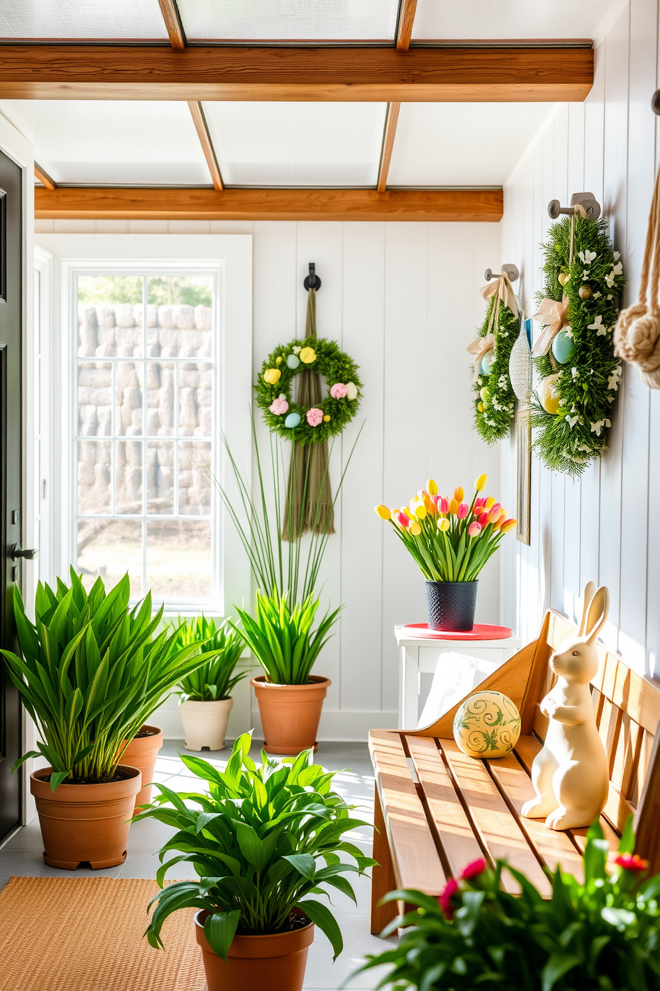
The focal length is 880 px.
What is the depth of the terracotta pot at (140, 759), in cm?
322.3
